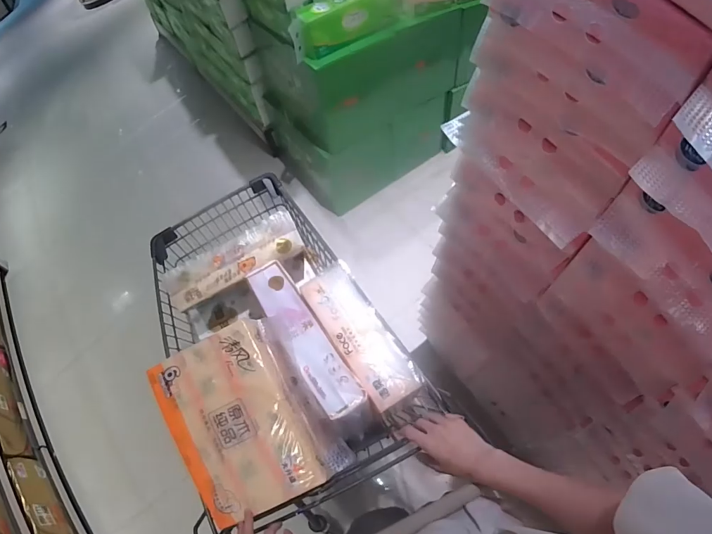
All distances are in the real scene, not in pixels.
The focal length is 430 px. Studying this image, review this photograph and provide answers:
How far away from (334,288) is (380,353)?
0.486ft

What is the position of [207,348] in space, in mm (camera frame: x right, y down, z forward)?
(-234, 123, 644)

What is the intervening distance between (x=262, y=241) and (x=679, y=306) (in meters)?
0.748

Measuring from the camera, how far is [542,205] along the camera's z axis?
524mm

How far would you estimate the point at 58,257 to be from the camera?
1.996m

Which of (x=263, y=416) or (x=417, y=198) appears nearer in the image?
(x=263, y=416)

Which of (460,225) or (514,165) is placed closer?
(514,165)

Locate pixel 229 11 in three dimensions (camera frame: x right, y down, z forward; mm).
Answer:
(-440, -878, 1248)

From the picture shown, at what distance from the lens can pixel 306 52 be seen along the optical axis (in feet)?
3.738

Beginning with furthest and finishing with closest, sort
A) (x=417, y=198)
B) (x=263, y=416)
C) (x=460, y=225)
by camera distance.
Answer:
(x=417, y=198)
(x=460, y=225)
(x=263, y=416)

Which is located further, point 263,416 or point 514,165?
point 263,416

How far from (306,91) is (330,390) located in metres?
1.059

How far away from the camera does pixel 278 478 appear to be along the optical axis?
0.581m

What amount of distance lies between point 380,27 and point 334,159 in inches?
21.20

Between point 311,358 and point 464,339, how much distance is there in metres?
0.486

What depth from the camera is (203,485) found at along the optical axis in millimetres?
580

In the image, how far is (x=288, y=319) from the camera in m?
0.785

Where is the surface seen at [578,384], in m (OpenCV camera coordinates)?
(0.428, 0.218, 0.730)

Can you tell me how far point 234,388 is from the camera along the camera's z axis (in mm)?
627

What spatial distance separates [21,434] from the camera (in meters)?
1.319

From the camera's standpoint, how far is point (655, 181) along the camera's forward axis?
1.095 feet

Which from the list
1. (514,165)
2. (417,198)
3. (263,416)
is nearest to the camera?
(514,165)

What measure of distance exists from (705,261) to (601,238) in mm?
133
